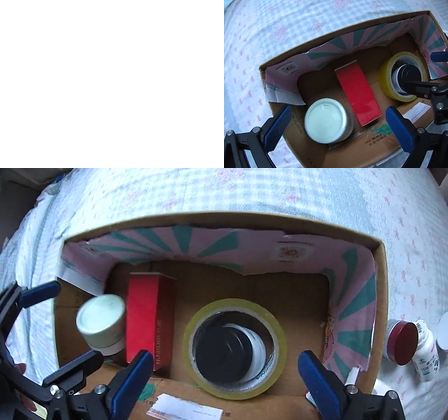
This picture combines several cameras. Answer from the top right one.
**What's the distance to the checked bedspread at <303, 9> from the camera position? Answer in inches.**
9.1 in

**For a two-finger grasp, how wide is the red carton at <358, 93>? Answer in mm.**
42 mm

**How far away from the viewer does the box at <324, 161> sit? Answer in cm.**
13.7 cm

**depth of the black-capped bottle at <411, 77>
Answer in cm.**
17.3 cm

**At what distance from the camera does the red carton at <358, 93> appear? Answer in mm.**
172 mm

